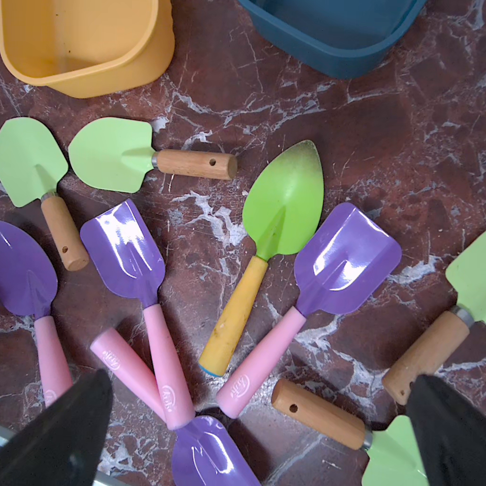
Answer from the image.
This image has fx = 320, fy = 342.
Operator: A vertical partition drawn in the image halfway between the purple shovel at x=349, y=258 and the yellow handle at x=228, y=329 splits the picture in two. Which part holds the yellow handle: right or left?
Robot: Left
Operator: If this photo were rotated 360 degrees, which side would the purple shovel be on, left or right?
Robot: Right
